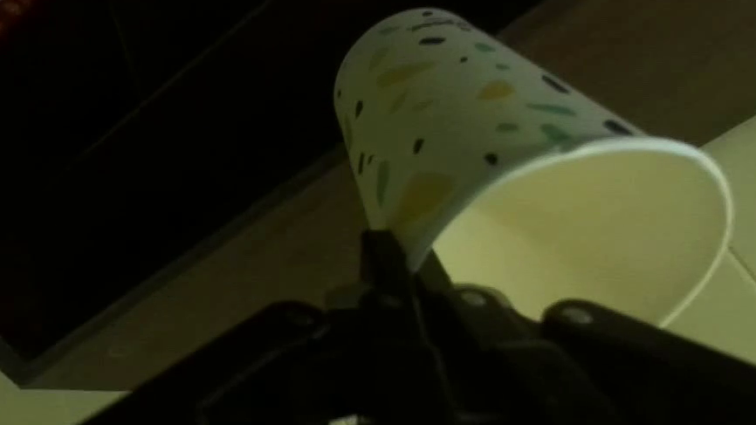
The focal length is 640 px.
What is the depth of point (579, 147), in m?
0.141
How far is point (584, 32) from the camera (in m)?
0.282
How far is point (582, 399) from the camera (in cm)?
9.1
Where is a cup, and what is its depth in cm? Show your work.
Location: (564, 207)
Edge pixels: (335, 88), (699, 289)
Span in pixels = sqrt((699 - 335)^2 + (289 - 88)^2) = 416 px
Actual span ≈ 12.6 cm
Depth = focal length * actual span / span in pixels = 640 * 12.6 / 416 = 19.4 cm
